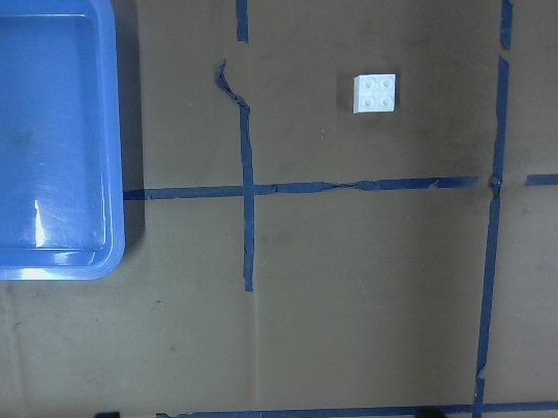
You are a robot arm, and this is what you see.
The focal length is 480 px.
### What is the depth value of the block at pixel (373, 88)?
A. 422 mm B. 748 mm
A. 422 mm

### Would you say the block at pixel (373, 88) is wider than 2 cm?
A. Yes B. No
A. Yes

